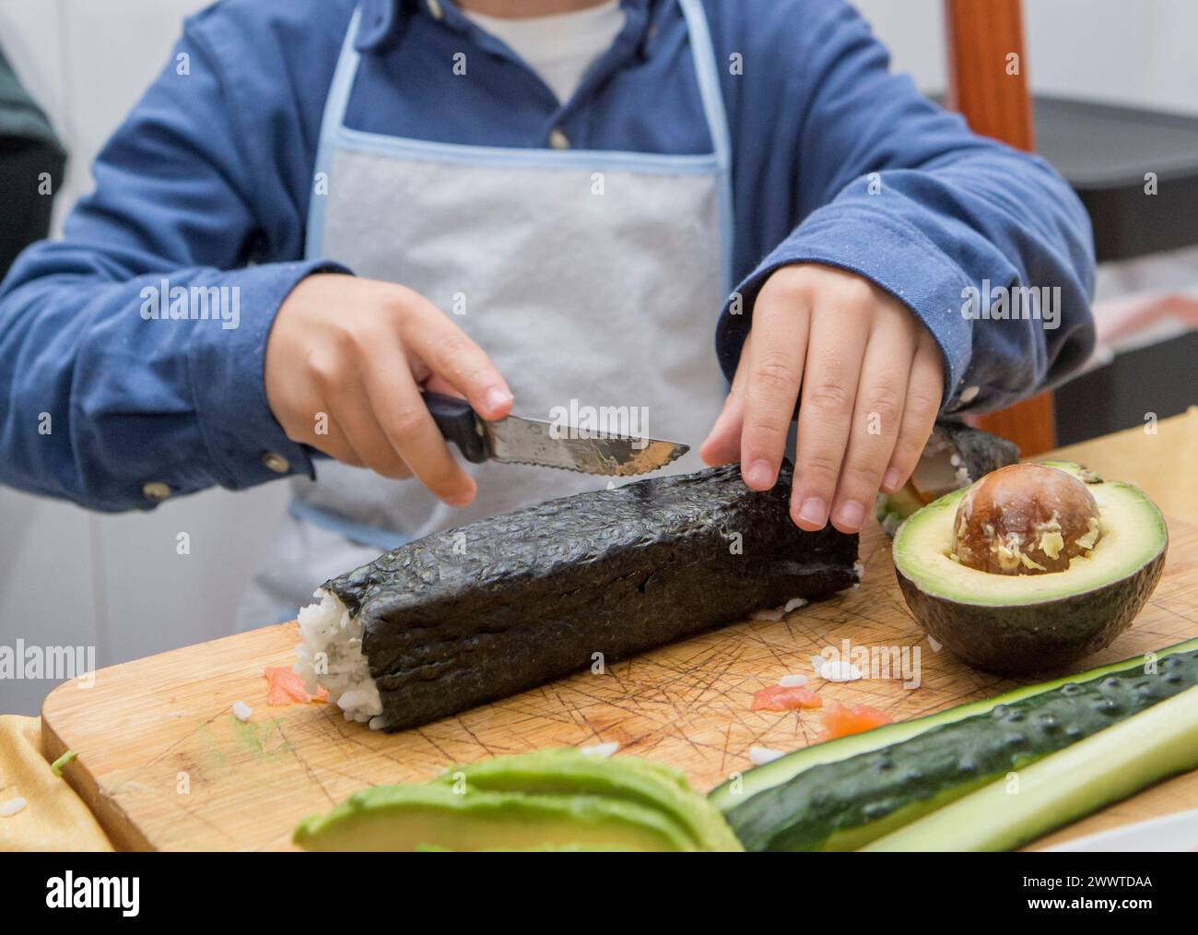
Work out how long the orange fish scrap near (849,719) is. Answer: 22 millimeters
Tell me how wide the avocado half is. Answer: 83 millimeters
Can you estimate how wide the shirt cuff near (870,262) actually is? Answer: 73 millimeters
real length of the nori seaweed wrapper? Answer: 168 millimeters
Give the true size of the green avocado flesh near (527,810) along its longest axis. Answer: 118 millimeters
